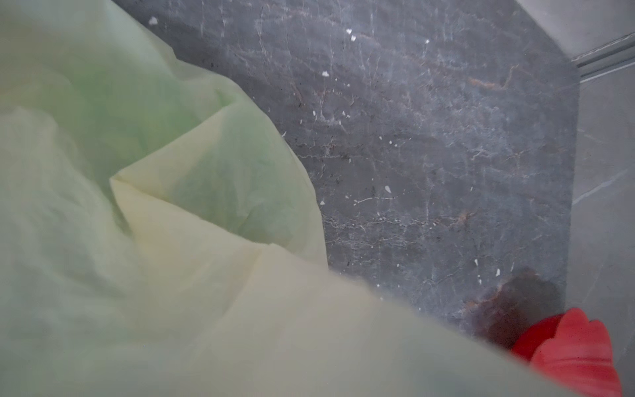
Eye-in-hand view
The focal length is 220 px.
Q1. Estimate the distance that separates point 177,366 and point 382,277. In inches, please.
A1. About 7.6 in.

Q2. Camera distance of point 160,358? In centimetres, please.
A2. About 6.9 cm.

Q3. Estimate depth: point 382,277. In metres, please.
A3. About 0.225 m.

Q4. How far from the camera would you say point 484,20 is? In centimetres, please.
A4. About 30.8 cm.

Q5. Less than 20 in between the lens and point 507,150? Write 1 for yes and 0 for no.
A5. 1

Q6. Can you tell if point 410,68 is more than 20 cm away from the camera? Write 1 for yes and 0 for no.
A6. 1

